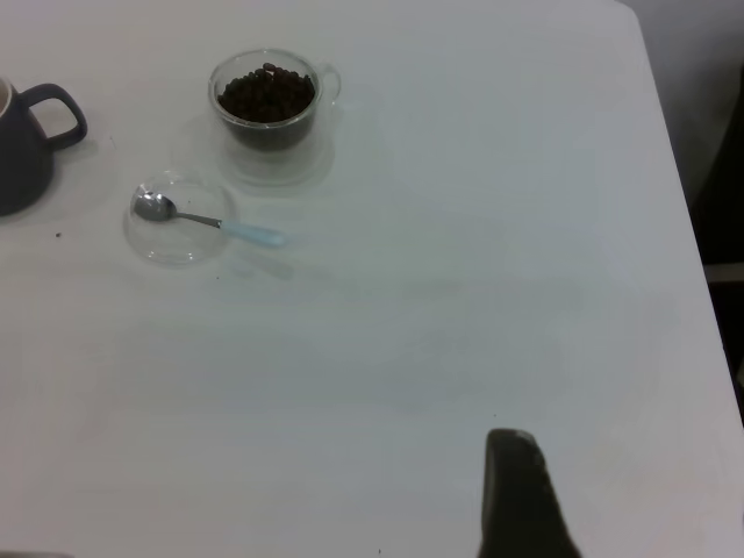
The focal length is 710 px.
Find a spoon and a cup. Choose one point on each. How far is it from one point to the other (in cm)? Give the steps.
Spoon: pixel (154, 206), depth ≈ 56.9 cm
Cup: pixel (274, 136), depth ≈ 54.1 cm
Gap in the image plane ≈ 11.2 cm
Depth gap = 56.9 - 54.1 = 2.8 cm
Distance = sqrt(gap in the image plane^2 + depth gap^2) = sqrt(11.2^2 + 2.8^2) = 11.5 cm
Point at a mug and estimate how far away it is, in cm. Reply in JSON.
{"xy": [27, 150], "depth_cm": 53.8}
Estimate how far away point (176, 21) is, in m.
0.696
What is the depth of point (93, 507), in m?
0.450
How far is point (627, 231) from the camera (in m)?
0.575
